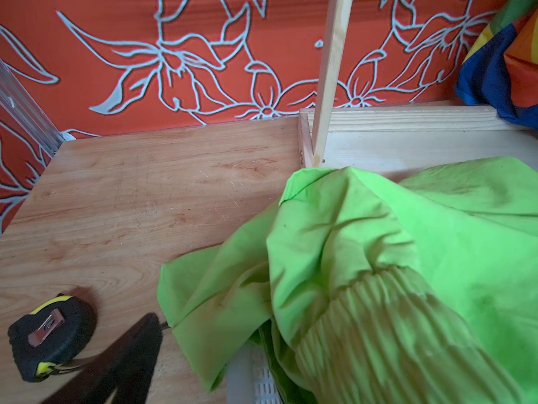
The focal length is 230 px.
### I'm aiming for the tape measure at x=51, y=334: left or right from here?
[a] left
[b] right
a

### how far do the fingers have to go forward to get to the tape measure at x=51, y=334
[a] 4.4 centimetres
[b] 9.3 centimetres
b

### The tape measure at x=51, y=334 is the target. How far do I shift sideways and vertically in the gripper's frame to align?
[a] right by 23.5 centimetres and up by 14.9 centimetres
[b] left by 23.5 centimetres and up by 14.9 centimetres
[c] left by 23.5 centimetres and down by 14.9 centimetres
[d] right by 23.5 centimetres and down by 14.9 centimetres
c

